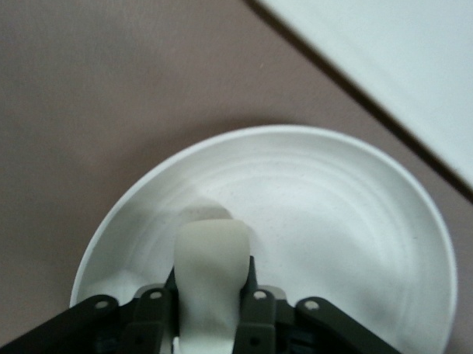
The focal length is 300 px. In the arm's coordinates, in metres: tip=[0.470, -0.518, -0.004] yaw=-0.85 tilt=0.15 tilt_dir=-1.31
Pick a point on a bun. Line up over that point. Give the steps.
Bun: at (212, 261)
Where the gripper would land: (214, 284)
Gap right in the picture ≈ -0.003 m
Gap up in the picture ≈ 0.029 m
Picture right, in the arm's axes = (cos(yaw), sin(yaw)) = (cos(-0.85), sin(-0.85)) = (0.660, -0.751)
Picture up, in the arm's axes = (-sin(yaw), cos(yaw)) = (0.751, 0.660)
Move = gap right × picture right + gap up × picture up = -0.003 × (0.660, -0.751) + 0.029 × (0.751, 0.660) = (0.020, 0.021) m
Target = tip + move = (0.470, -0.518) + (0.020, 0.021) = (0.490, -0.497) m
Length of the move = √(0.020² + 0.021²) = 0.029 m
Lined up to begin with (within 0.02 m)? 0.029 ≥ 0.02, so no
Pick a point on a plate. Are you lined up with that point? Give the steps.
Plate: at (332, 207)
Where the gripper would land: (214, 284)
Gap right in the picture ≈ 0.065 m
Gap up in the picture ≈ 0.040 m
Picture right, in the arm's axes = (cos(yaw), sin(yaw)) = (cos(-0.85), sin(-0.85)) = (0.660, -0.751)
Picture up, in the arm's axes = (-sin(yaw), cos(yaw)) = (0.751, 0.660)
Move = gap right × picture right + gap up × picture up = 0.065 × (0.660, -0.751) + 0.040 × (0.751, 0.660) = (0.073, -0.022) m
Target = tip + move = (0.470, -0.518) + (0.073, -0.022) = (0.543, -0.540) m
Length of the move = √(0.073² + (-0.022)²) = 0.076 m
Lined up (within 0.02 m)? 0.076 ≥ 0.02, so no
